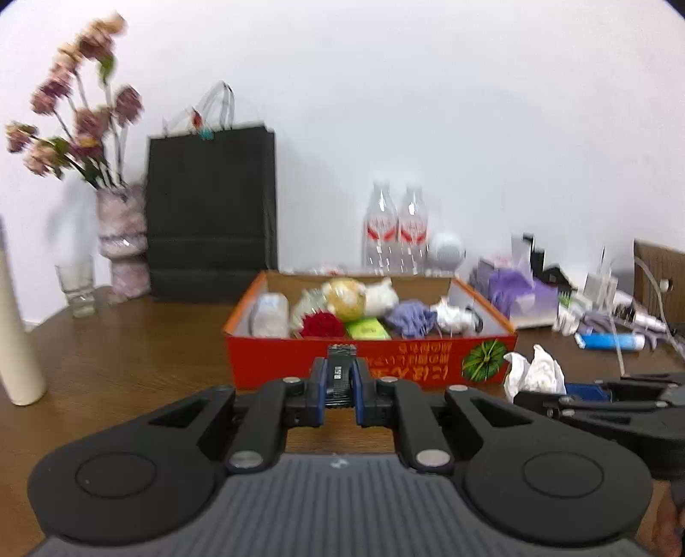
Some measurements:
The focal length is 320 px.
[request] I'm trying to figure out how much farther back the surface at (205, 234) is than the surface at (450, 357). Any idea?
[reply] 0.207 meters
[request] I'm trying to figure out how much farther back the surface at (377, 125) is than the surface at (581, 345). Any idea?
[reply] 0.165 meters
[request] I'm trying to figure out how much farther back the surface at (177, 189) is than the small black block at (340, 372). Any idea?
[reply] 0.383 meters
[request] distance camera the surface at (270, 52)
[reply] 0.523 meters
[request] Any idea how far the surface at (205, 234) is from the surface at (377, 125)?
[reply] 0.399 meters
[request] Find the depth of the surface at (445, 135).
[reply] 0.597 meters
